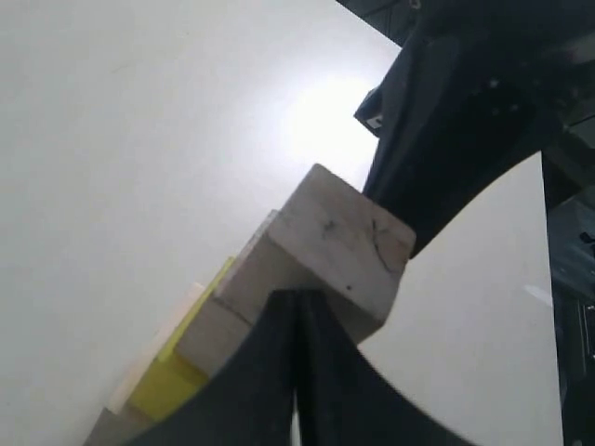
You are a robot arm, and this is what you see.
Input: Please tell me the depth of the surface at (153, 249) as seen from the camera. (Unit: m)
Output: 0.366 m
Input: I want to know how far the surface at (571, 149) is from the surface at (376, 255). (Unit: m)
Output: 2.652 m
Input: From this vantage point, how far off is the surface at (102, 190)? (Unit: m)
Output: 0.378 m
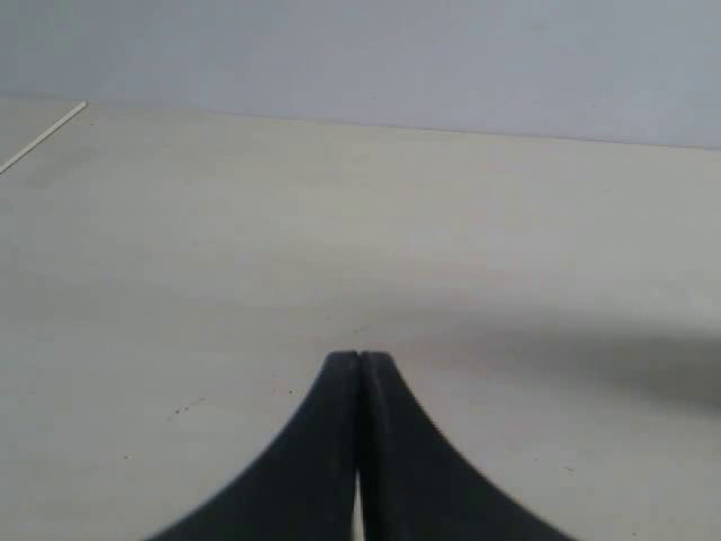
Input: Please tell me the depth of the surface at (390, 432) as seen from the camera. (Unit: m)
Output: 0.084 m
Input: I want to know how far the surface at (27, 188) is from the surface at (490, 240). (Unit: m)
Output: 0.428 m
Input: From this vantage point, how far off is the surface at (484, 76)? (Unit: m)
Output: 0.621 m
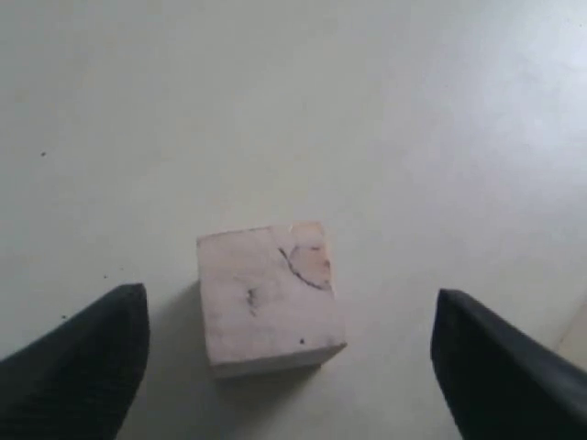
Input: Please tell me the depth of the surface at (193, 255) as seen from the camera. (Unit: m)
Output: 0.180 m
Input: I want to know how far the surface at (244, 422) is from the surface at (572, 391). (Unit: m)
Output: 0.111 m
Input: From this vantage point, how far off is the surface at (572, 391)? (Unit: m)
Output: 0.073 m
